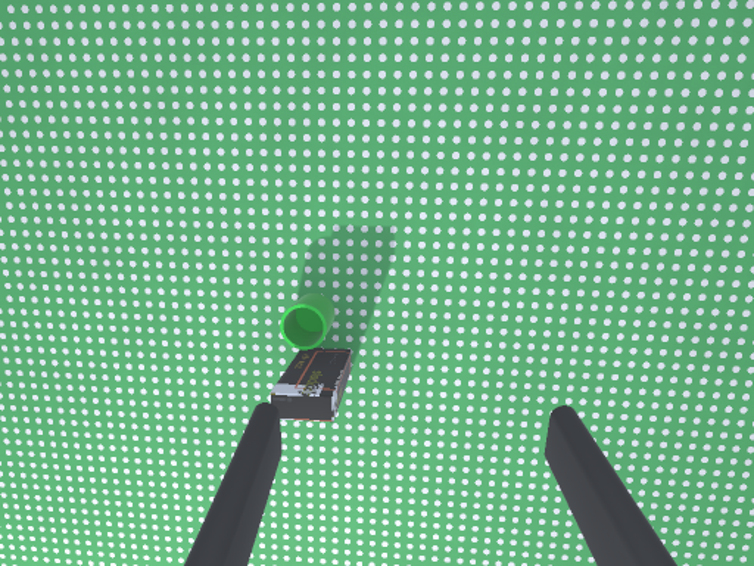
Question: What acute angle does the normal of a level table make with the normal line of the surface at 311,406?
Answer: 0°

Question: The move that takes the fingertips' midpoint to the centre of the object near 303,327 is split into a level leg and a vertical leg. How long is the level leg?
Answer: 7.4 centimeters

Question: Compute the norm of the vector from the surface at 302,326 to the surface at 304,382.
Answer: 6.4 centimeters

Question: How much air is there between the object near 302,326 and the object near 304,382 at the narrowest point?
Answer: 1.1 centimeters

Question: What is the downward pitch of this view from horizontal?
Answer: 78°

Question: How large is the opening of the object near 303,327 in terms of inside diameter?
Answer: 2.7 centimeters

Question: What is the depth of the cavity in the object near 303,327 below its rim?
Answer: 3.2 centimeters

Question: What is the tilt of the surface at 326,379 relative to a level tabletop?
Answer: 90°

